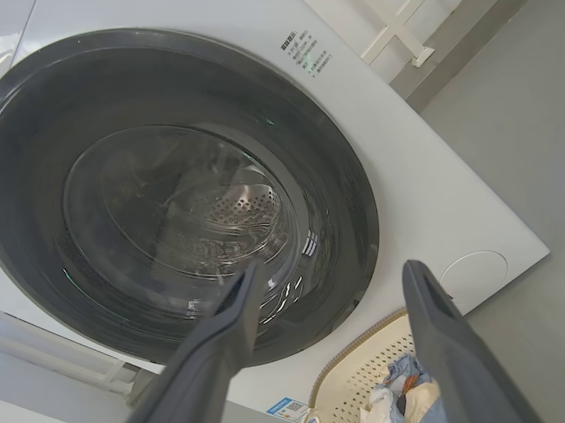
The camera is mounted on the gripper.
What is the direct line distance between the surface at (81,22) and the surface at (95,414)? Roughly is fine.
1539 mm
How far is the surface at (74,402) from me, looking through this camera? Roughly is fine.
1408 mm
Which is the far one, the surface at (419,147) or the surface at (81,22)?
The surface at (419,147)
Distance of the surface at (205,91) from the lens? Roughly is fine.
331 mm
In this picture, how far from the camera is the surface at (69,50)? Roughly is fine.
325 mm
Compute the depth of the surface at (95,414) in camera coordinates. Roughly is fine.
1409 mm
